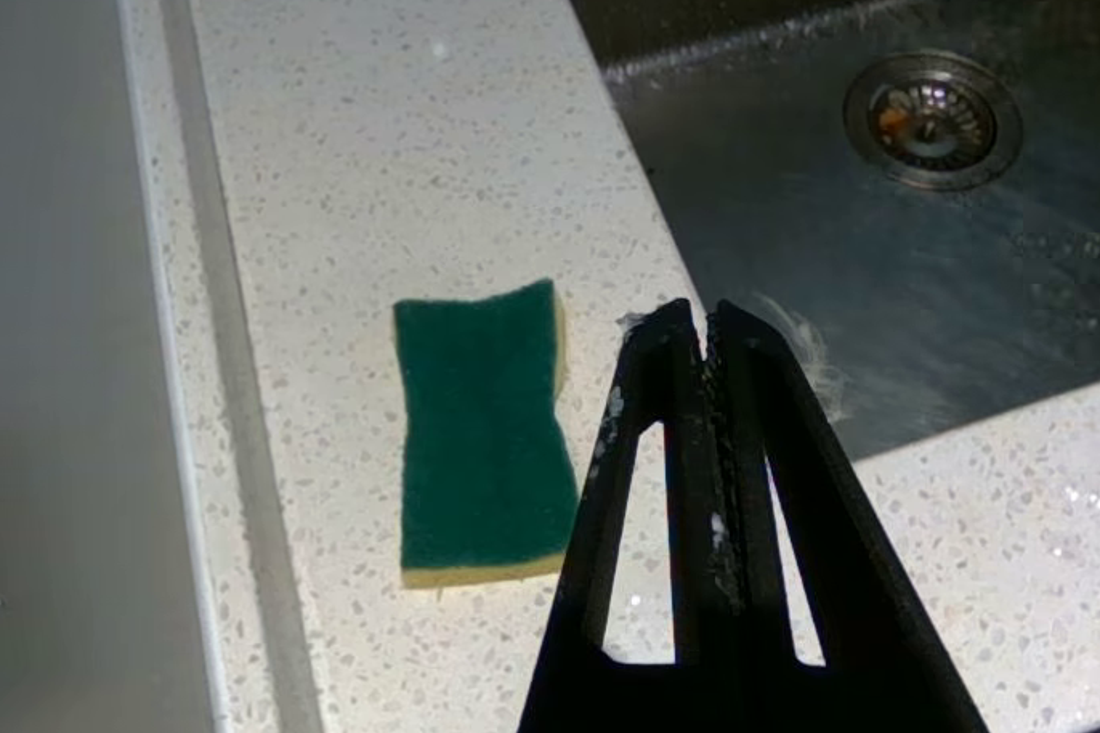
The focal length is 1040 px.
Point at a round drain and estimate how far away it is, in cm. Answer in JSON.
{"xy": [929, 114], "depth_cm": 70.7}
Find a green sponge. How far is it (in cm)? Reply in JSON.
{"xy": [488, 504], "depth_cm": 32.5}
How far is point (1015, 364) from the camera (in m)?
0.615
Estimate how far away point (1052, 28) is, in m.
0.742
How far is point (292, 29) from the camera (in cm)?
43.3
